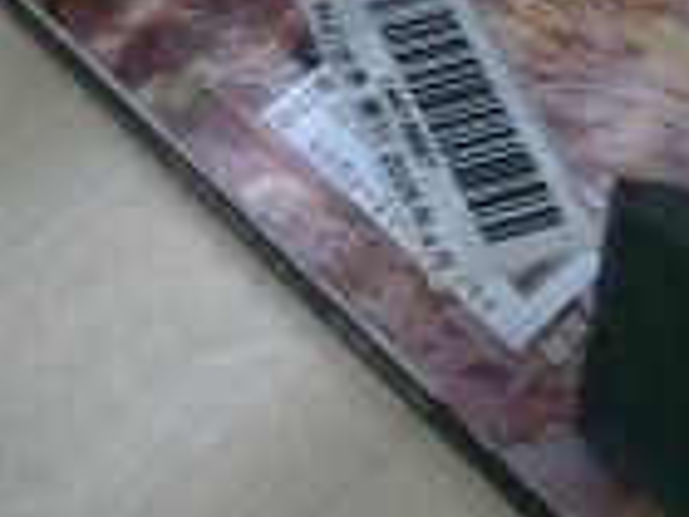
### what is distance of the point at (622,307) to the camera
3.7 in

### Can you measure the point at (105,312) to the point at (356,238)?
1.1 in

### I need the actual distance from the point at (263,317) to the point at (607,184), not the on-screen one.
1.6 in

